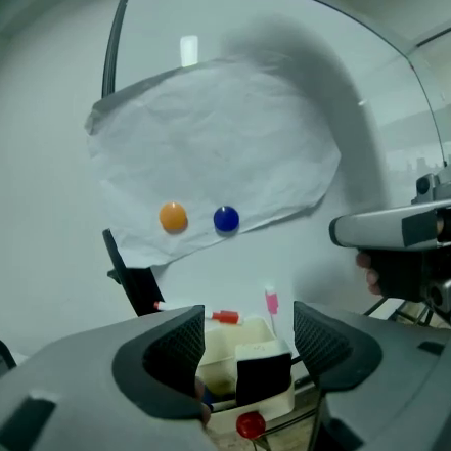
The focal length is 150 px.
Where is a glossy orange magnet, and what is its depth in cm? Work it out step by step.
Position in the image: (173, 217)
Edges: (170, 202), (176, 231)
Size in pixels = sqrt((176 - 170)^2 + (231 - 202)^2) = 30 px
Physical size ≈ 3.2 cm
Distance from the camera = focal length * physical size / size in pixels = 150 * 3.2 / 30 = 16.0 cm
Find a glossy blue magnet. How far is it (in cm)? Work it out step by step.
Position in the image: (225, 219)
Edges: (226, 206), (226, 232)
Size in pixels = 232 - 206 = 26 px
Physical size ≈ 3.0 cm
Distance from the camera = focal length * physical size / size in pixels = 150 * 3.0 / 26 = 17.3 cm
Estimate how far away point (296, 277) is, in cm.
21.1
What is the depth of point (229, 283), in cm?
19.1
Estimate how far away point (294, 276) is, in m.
0.21
